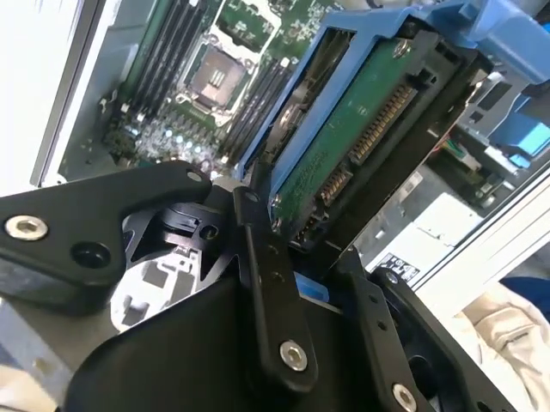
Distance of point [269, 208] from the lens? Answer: 12.7 centimetres.
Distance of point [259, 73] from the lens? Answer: 41.0 centimetres.
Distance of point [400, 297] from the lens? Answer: 10.7 centimetres.
